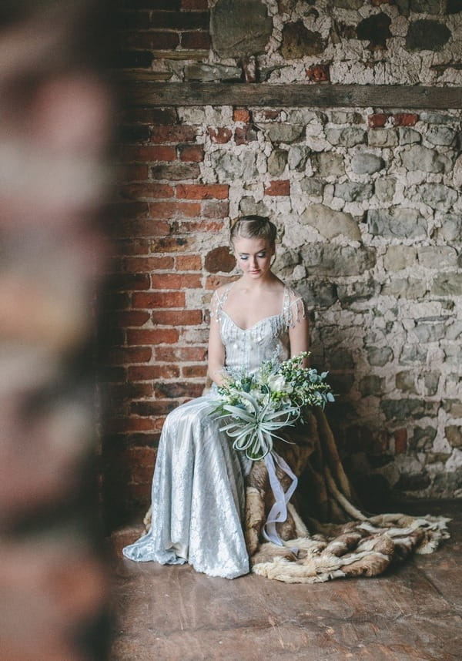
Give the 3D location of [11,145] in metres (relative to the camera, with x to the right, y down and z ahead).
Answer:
(-0.07, -0.06, 0.21)

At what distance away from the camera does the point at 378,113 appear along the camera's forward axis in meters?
3.35

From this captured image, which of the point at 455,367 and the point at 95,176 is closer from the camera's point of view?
the point at 95,176

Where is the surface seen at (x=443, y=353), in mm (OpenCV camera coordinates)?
(1153, 123, 3514)

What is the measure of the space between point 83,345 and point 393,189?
11.2 ft

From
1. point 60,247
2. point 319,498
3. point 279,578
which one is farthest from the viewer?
point 319,498

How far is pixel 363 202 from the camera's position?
341 cm

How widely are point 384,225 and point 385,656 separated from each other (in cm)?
212

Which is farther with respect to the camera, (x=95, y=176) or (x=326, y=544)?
(x=326, y=544)

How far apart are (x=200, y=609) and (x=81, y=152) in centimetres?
245

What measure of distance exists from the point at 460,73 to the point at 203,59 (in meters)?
1.33

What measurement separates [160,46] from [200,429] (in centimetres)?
190

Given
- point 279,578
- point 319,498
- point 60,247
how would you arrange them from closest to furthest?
1. point 60,247
2. point 279,578
3. point 319,498

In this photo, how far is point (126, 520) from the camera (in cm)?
334

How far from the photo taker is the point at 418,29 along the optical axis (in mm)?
3307

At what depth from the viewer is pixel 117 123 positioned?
9.3 inches

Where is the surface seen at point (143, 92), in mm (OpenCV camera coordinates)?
(-419, -1143, 3113)

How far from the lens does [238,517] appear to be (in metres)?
2.77

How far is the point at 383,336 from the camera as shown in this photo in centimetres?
347

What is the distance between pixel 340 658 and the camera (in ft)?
6.76

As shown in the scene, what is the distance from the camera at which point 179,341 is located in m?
3.39

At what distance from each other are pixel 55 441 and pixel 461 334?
139 inches

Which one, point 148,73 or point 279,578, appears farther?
point 148,73
